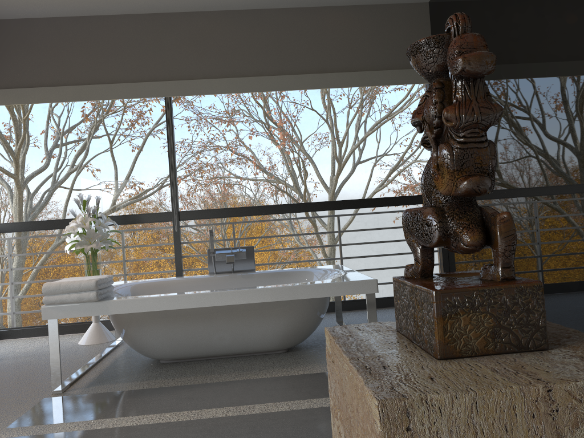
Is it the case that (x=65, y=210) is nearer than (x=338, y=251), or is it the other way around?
(x=338, y=251)

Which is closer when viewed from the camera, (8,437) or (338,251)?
(8,437)

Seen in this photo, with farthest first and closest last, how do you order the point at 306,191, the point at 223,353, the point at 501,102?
1. the point at 306,191
2. the point at 501,102
3. the point at 223,353

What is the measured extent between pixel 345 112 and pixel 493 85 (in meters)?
3.40

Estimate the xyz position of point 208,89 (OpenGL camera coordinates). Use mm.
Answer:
(-804, 1199, -4864)

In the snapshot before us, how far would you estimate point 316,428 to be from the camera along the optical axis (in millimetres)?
2124

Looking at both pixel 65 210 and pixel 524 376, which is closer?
pixel 524 376

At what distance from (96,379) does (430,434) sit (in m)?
3.11

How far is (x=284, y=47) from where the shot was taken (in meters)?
4.94

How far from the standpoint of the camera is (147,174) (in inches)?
265

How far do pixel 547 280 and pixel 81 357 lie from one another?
3.32 m

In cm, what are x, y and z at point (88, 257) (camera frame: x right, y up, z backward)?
(-172, -37, -427)

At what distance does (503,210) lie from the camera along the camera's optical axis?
3827mm

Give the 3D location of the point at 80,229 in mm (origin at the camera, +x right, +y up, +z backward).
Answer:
(-1839, -135, -4390)

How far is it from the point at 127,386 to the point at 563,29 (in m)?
3.28

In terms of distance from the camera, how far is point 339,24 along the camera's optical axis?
499 centimetres

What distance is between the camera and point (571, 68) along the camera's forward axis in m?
2.91

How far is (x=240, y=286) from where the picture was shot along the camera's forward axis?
4.08m

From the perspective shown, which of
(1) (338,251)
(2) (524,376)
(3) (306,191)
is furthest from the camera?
(3) (306,191)

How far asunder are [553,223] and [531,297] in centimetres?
301

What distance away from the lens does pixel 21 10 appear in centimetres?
462

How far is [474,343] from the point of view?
1.73 feet

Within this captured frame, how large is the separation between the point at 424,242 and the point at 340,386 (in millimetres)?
203
